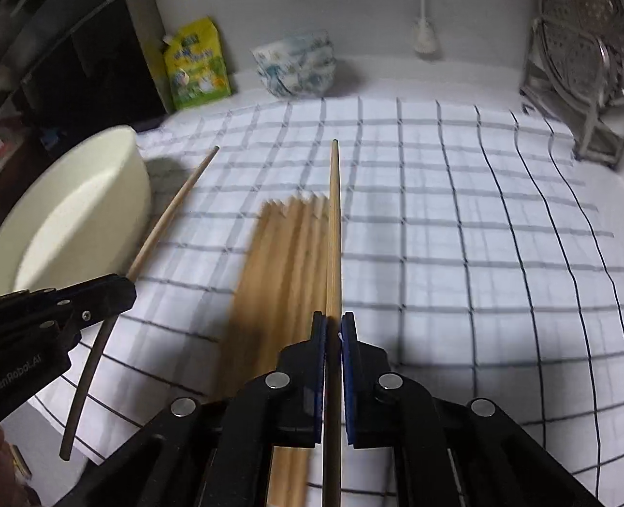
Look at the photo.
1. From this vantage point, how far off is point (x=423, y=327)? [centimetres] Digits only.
17.3
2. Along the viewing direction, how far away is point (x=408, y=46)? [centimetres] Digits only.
38.9
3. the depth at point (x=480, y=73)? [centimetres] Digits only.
38.2
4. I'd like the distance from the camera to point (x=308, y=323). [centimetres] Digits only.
18.5
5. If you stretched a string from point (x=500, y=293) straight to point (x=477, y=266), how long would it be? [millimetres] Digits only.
27
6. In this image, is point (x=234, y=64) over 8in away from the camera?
yes
